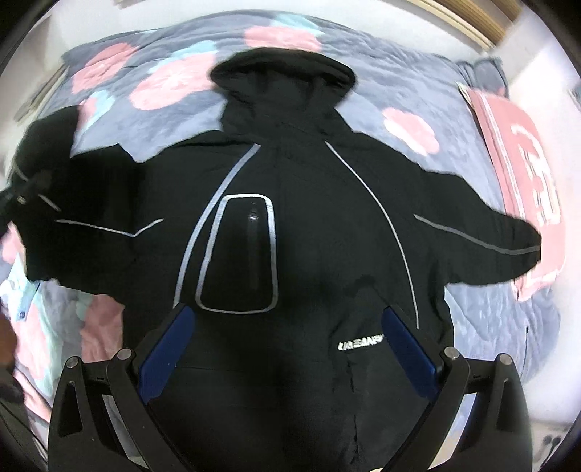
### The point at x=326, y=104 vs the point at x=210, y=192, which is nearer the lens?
The point at x=210, y=192 is nearer the lens.

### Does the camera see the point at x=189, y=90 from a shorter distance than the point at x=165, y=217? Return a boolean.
False

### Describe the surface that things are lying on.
They are lying on a soft grey-blue fabric, like bedding, with a pink and light blue pattern.

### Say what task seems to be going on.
Someone seems to be spreading out or folding a piece of clothing.

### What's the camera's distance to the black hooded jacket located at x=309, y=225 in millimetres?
Estimated at 299 mm.

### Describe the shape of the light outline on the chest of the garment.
It is a tall, rounded four-sided outline that is narrower at the top than at the bottom.

